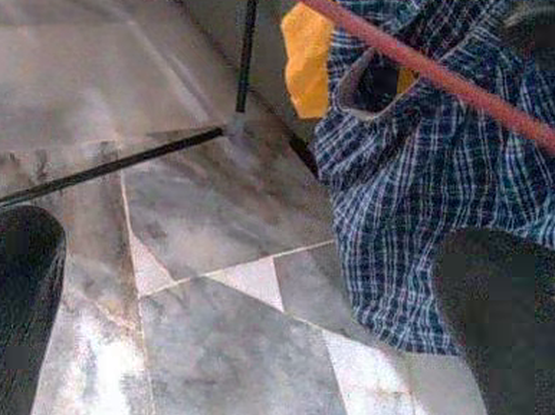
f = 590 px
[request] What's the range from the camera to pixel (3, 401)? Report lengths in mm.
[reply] The camera is 71 millimetres from pixel (3, 401).
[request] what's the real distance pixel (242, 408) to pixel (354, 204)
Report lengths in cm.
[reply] Estimated: 38.3 centimetres.
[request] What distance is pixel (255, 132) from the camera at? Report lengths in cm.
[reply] It's 116.3 centimetres away.
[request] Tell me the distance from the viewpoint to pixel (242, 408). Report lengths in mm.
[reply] Close to 843 millimetres.
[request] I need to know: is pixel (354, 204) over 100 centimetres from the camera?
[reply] no
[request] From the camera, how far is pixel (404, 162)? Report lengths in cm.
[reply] The camera is 56.2 centimetres from pixel (404, 162).
